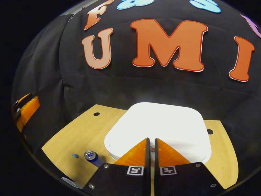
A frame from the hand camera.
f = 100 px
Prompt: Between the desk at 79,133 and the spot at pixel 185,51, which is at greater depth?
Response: Of the two, the desk at 79,133 and the spot at pixel 185,51, the farther is the desk at 79,133.

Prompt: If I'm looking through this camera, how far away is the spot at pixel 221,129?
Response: In camera coordinates, the spot at pixel 221,129 has a depth of 13.9 inches.

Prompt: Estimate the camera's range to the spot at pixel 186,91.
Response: The distance between the lens and the spot at pixel 186,91 is 17.3 inches.

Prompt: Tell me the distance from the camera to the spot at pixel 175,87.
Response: Seen from the camera, the spot at pixel 175,87 lies at a depth of 18.0 inches.

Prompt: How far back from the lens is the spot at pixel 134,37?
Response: The image puts the spot at pixel 134,37 at a depth of 16.0 inches.

